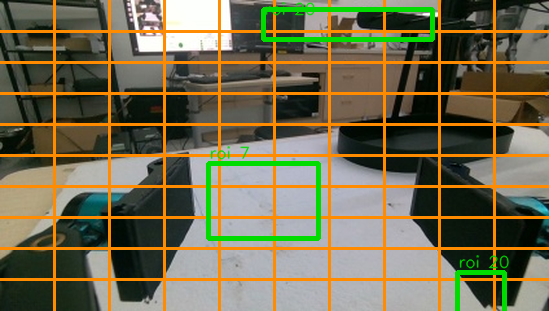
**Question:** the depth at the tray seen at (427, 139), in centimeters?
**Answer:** 52.4 cm

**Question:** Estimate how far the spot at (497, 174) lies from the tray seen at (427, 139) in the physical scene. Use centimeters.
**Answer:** 15.7 cm

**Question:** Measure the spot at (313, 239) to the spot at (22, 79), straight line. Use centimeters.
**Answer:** 323.9 cm

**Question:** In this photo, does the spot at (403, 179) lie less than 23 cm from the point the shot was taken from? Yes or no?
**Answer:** no

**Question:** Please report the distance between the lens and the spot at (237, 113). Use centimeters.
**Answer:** 206.7 cm

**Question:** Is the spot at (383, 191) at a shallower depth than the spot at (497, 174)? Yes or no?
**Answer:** yes

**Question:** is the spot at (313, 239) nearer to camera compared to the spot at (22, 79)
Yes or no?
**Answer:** yes

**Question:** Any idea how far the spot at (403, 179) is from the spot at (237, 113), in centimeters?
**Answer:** 180.4 cm

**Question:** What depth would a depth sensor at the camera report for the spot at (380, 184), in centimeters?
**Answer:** 33.8 cm

